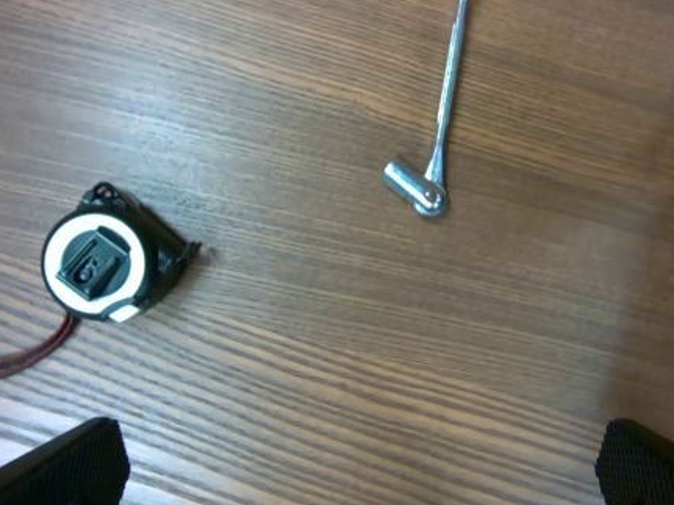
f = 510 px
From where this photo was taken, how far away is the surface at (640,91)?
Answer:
~26.4 centimeters
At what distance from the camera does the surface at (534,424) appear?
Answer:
~26.4 centimeters
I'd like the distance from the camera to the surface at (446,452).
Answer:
~26.5 centimeters
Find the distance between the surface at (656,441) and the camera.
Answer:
~7.7 centimeters
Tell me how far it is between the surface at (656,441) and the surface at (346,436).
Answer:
~20.6 centimeters
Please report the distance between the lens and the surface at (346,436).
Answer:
~26.7 centimeters
